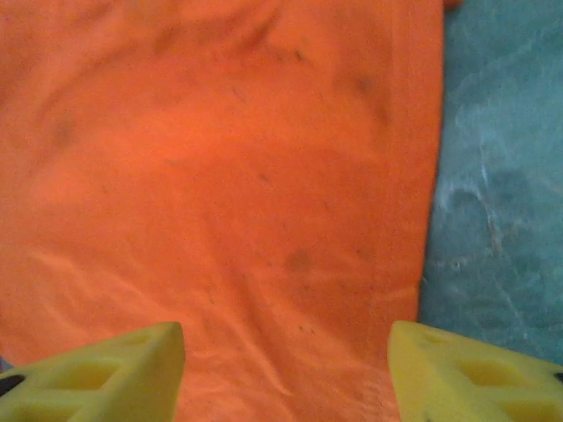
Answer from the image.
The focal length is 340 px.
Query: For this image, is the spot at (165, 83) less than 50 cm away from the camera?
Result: yes
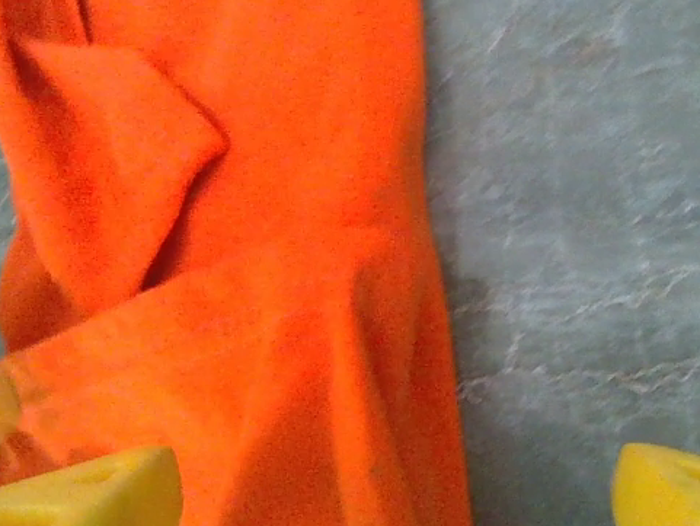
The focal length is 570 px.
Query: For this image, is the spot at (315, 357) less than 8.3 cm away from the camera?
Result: no
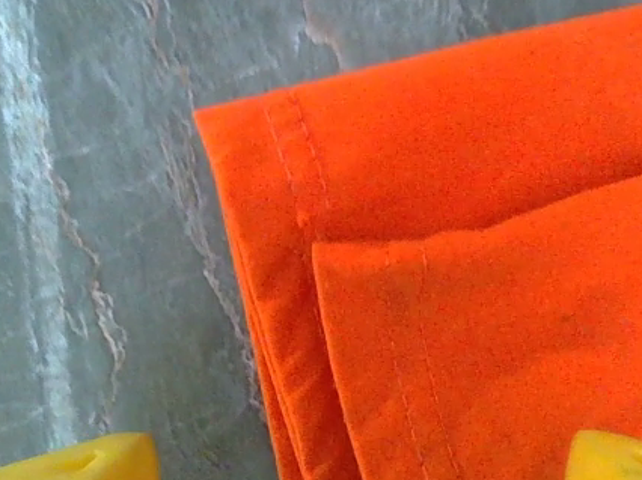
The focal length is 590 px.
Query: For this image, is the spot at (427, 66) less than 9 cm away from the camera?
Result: no
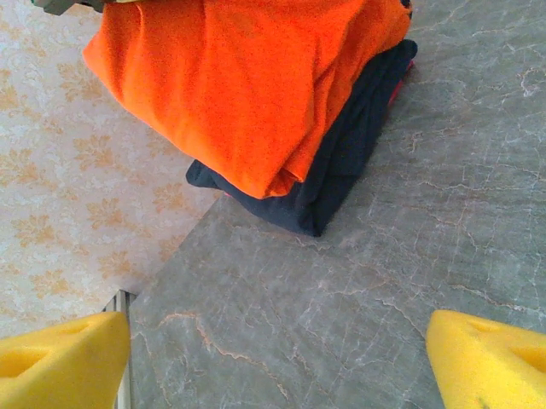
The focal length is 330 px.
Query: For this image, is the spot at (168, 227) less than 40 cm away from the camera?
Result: no
